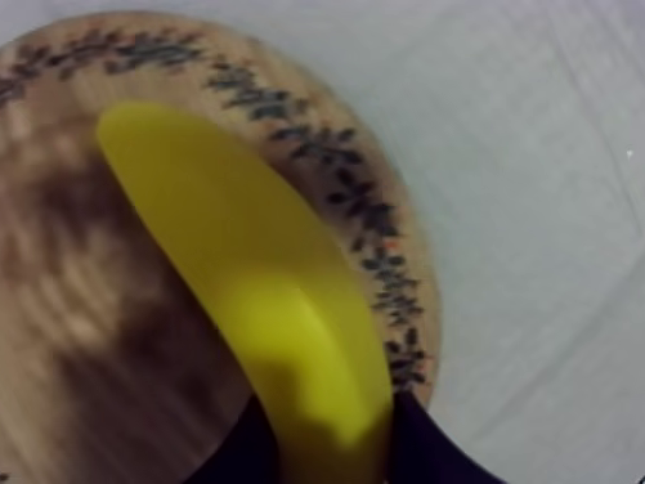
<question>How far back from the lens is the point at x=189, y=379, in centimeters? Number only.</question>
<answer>17.8</answer>
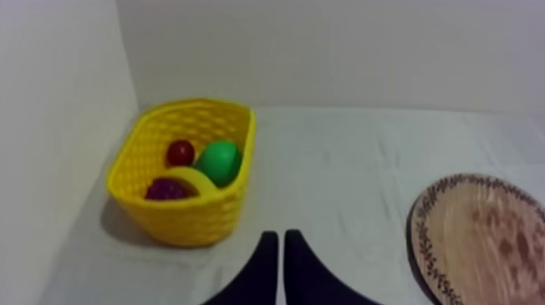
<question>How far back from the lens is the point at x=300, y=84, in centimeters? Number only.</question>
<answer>65.0</answer>
